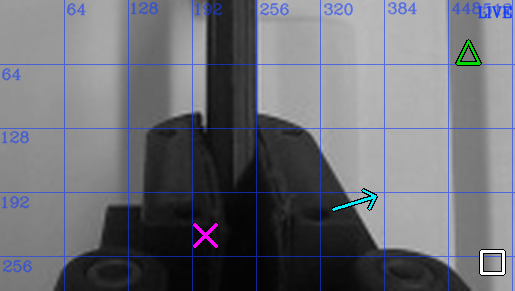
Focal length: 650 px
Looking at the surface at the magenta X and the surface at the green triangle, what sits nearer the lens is the surface at the magenta X.
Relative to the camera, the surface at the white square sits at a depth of 17cm.
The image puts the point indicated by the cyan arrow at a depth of 17cm.
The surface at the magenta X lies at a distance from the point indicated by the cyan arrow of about 10cm.
